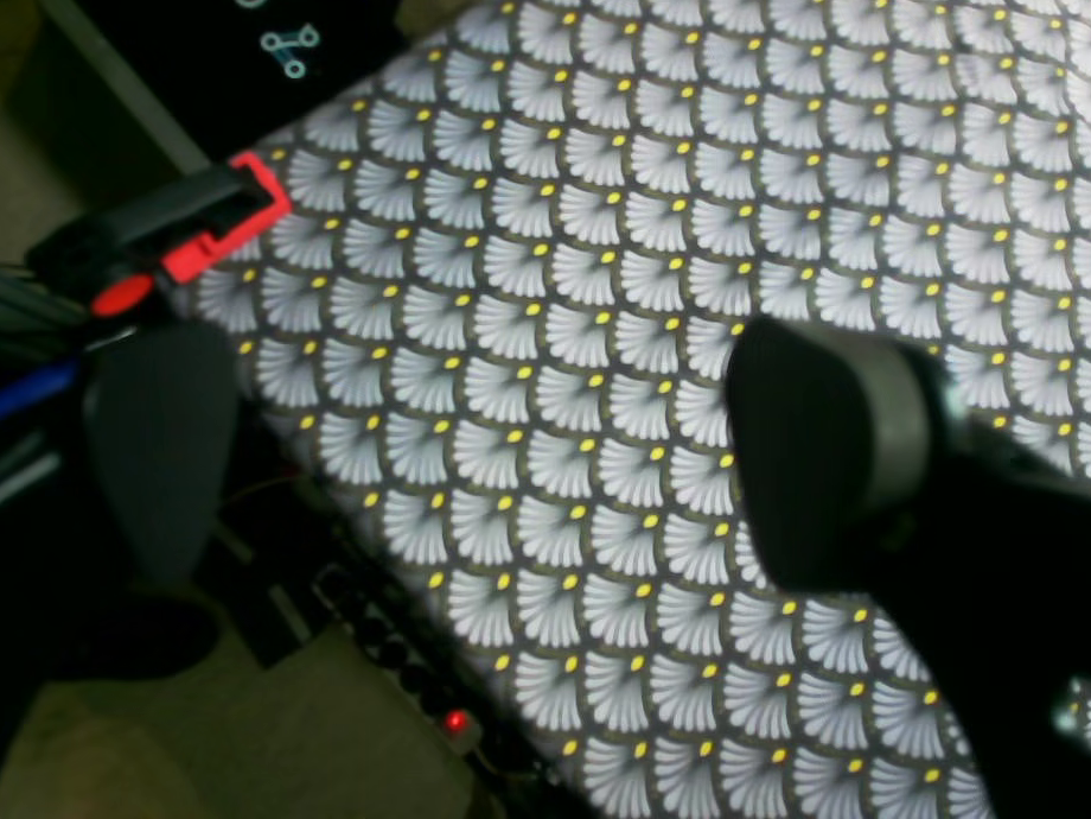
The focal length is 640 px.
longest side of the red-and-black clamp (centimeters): 9.2
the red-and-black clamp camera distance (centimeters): 22.8
